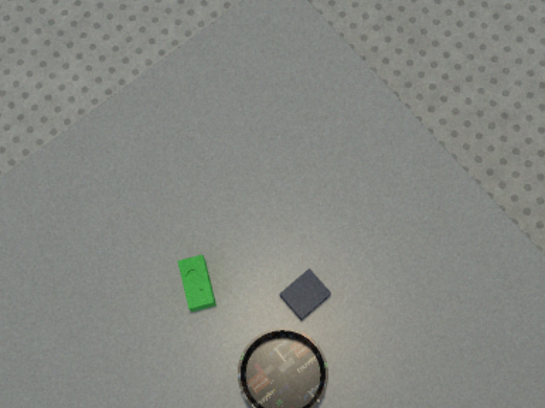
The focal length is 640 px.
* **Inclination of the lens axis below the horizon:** 74 deg
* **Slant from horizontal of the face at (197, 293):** 1 deg
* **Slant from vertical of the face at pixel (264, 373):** 90 deg
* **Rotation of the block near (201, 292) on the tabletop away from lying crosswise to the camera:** 75 deg
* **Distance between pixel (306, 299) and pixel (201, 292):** 6.1 inches
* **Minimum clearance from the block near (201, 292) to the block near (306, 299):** 3.8 inches
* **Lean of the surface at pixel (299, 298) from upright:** 90 deg
